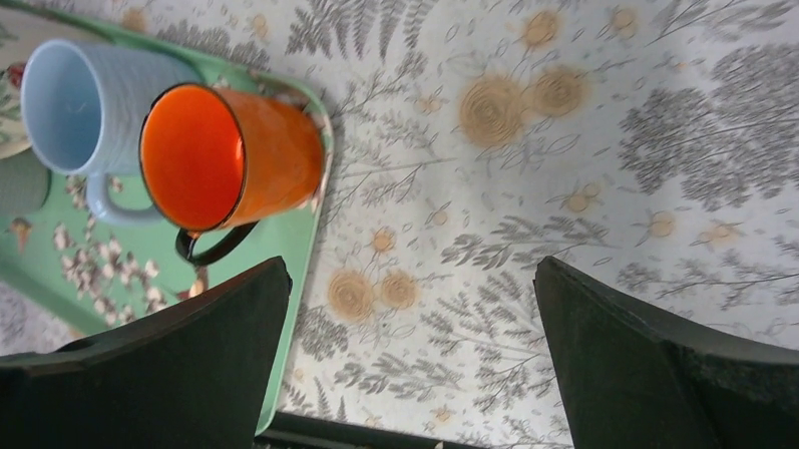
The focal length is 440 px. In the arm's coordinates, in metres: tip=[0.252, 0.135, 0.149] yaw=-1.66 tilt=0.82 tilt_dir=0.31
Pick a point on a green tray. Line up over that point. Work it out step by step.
Green tray: pixel (103, 273)
Where the gripper would land: (500, 213)
Error right in the picture ≈ -0.402 m
Error up in the picture ≈ -0.076 m
Picture right, in the arm's axes = (cos(yaw), sin(yaw)) = (cos(-1.66), sin(-1.66)) = (-0.089, -0.996)
Picture up, in the arm's axes = (-sin(yaw), cos(yaw)) = (0.996, -0.089)
Move = error right × picture right + error up × picture up = -0.402 × (-0.089, -0.996) + (-0.076) × (0.996, -0.089) = (-0.040, 0.407) m
New position = tip + move = (0.252, 0.135) + (-0.040, 0.407) = (0.212, 0.542) m
Length of the move = √((-0.040)² + 0.407²) = 0.409 m
Already lined up (within 0.02 m)? 0.409 ≥ 0.02, so no
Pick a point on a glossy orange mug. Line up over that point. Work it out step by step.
Glossy orange mug: pixel (263, 165)
Where the gripper would land: (500, 213)
Error right in the picture ≈ -0.122 m
Error up in the picture ≈ 0.033 m
Picture right, in the arm's axes = (cos(yaw), sin(yaw)) = (cos(-1.66), sin(-1.66)) = (-0.089, -0.996)
Picture up, in the arm's axes = (-sin(yaw), cos(yaw)) = (0.996, -0.089)
Move = error right × picture right + error up × picture up = -0.122 × (-0.089, -0.996) + 0.033 × (0.996, -0.089) = (0.044, 0.119) m
New position = tip + move = (0.252, 0.135) + (0.044, 0.119) = (0.296, 0.254) m
Length of the move = √(0.044² + 0.119²) = 0.127 m
Already lined up (within 0.02 m)? 0.127 ≥ 0.02, so no
